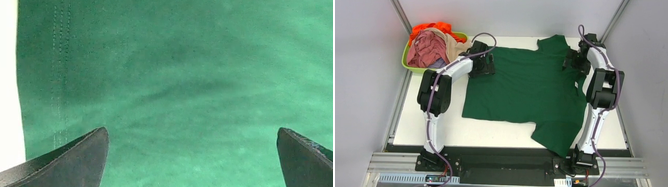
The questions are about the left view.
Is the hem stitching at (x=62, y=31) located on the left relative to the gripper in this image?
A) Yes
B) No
A
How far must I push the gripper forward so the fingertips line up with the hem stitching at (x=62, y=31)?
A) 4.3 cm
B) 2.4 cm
A
